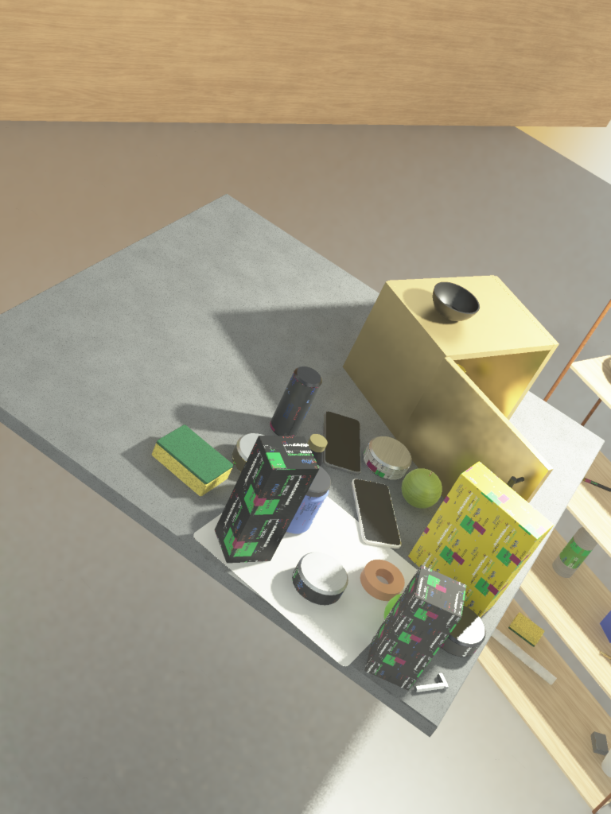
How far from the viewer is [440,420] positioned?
2033mm

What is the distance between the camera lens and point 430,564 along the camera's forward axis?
188.6 cm

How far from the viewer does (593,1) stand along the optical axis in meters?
5.676

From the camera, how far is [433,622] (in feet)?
5.257

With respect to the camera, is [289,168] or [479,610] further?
[289,168]

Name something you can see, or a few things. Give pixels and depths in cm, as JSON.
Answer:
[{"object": "hex key", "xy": [433, 686], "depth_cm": 171.1}, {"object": "sponge", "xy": [192, 459], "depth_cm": 184.4}]

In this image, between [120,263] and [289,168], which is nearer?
[120,263]

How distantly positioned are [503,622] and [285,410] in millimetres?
1491

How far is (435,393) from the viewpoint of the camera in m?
2.032

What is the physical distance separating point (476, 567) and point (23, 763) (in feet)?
3.759

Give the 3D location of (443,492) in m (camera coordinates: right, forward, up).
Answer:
(0.252, 2.057, -0.156)

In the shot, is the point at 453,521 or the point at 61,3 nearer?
the point at 453,521

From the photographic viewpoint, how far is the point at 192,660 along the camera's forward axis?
8.964 ft

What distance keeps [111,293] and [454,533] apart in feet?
2.660

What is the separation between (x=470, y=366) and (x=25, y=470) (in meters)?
1.282

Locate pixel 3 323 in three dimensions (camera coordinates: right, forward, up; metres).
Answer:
(-0.530, 1.976, 0.146)

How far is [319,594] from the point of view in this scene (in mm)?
1738

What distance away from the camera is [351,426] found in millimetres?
2106
